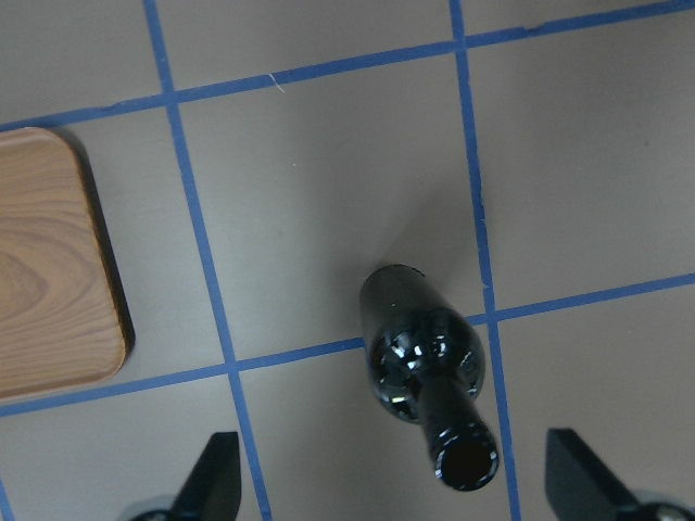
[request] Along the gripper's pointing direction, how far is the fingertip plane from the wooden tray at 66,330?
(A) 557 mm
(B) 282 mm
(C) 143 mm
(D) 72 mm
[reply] (B) 282 mm
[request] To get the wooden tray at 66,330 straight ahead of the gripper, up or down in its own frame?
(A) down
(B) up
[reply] (A) down
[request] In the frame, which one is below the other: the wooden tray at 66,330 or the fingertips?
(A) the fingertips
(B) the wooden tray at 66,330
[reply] (A) the fingertips
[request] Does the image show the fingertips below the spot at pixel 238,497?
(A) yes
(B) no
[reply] (B) no
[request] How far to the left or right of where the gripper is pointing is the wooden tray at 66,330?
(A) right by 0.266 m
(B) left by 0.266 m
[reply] (B) left by 0.266 m
